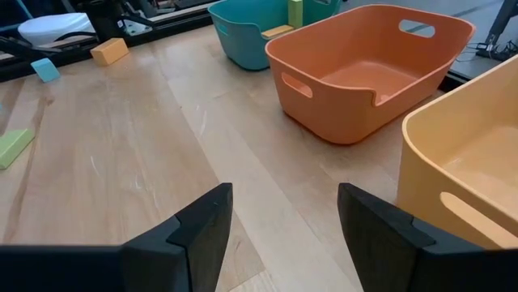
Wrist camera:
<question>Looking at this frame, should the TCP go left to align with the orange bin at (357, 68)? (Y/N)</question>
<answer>N.</answer>
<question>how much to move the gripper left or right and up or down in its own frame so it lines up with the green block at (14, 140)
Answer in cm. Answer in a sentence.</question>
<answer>The gripper should go 31.8 cm to the left and 5.0 cm down.</answer>
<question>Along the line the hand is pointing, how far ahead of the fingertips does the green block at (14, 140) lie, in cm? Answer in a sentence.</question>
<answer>The gripper's remaining advance to be level with the green block at (14, 140) is 21.1 cm.</answer>
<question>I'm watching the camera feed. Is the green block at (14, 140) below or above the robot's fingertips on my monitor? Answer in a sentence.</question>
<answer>The green block at (14, 140) appears above the robot's fingertips in the image.</answer>
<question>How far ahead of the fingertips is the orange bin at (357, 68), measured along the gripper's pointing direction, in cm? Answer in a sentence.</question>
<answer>The remaining forward travel before the fingers are even with the orange bin at (357, 68) is 30.5 cm.</answer>
